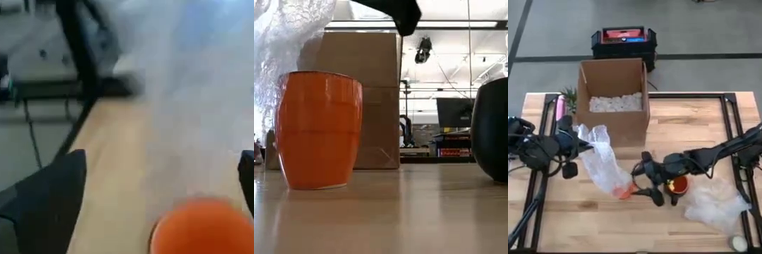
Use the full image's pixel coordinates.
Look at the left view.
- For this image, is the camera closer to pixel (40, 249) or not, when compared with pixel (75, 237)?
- Yes.
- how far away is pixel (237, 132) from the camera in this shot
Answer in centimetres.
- From the viewpoint of this photo, pixel (237, 132) is 34.8cm away.
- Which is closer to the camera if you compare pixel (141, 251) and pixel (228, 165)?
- Out of pixel (141, 251) and pixel (228, 165), closest to the camera is pixel (141, 251).
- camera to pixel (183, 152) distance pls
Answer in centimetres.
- Pixel (183, 152) appears at a camera distance of 34.8cm.
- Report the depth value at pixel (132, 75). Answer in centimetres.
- The camera's distance to pixel (132, 75) comes out to 45.5cm.
